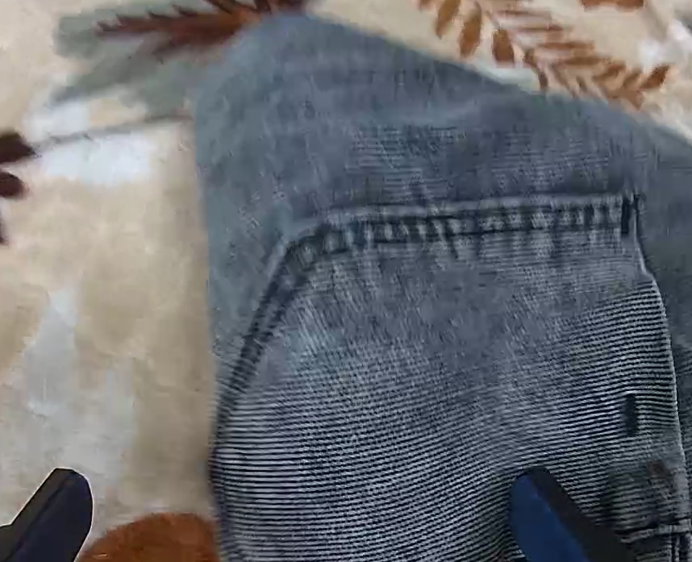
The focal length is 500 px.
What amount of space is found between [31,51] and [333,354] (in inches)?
8.85

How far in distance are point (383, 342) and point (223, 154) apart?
64mm

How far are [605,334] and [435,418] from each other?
0.048m

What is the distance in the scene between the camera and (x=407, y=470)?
0.097 metres

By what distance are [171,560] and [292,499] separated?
1.82 inches

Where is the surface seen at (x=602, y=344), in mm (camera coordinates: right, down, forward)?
(63, 14, 108)

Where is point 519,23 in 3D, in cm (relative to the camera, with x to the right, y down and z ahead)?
(10.3, -15.0, 24.8)

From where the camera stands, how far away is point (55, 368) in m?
0.128

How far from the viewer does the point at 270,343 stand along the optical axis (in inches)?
4.17

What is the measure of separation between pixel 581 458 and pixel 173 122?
17.6 cm

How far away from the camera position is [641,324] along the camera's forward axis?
108 millimetres

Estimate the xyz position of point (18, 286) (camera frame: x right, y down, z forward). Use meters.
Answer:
(-0.108, -0.001, 0.138)

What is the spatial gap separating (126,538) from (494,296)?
113 millimetres

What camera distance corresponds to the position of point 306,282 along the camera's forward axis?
0.335ft

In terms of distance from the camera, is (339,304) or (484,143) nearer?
(339,304)

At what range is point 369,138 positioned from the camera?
0.116 m

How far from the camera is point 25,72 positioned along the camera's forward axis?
0.187 meters

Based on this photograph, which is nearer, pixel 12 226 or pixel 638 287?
pixel 638 287

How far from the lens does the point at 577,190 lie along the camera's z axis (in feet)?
0.401

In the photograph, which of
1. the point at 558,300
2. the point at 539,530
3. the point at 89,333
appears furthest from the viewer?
the point at 89,333

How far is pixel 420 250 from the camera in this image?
4.30 inches

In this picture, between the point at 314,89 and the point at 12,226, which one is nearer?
the point at 314,89

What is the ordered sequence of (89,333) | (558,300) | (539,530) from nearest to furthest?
(539,530) < (558,300) < (89,333)
